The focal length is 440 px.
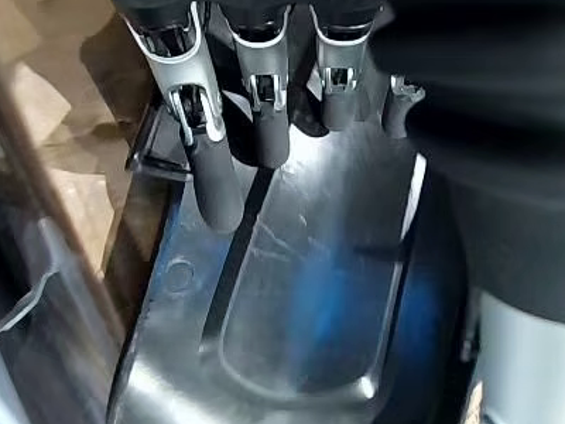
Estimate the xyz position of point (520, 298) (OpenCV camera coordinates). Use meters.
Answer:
(0.034, 0.013, 0.063)

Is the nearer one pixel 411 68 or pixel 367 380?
pixel 411 68

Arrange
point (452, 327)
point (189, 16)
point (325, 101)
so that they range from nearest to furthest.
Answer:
point (189, 16) < point (325, 101) < point (452, 327)

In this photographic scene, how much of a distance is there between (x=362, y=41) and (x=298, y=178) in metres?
0.063

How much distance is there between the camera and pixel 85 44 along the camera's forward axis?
0.450 feet

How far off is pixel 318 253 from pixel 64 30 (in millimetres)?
126

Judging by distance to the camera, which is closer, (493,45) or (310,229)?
(493,45)

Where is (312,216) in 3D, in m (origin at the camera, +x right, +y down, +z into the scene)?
(0.013, 0.002, 0.193)

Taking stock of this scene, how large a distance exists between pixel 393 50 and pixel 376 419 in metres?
0.205

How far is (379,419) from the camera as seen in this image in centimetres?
21.9

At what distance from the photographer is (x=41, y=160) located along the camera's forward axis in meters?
0.133

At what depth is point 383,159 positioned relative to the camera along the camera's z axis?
0.206 m

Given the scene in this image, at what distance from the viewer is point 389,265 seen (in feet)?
0.718

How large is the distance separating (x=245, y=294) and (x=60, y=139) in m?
0.091

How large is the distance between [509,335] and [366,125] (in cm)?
14.4

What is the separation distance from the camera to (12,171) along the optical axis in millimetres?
140

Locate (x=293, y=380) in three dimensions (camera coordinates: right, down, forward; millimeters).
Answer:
(5, 78, 203)

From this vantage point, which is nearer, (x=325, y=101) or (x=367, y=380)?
(x=325, y=101)

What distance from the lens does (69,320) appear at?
0.513ft

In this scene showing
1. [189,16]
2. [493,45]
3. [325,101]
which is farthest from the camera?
[325,101]

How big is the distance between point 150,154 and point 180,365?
83 mm

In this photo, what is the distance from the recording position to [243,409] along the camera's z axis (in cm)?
19.3

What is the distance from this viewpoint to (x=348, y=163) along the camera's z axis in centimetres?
19.8
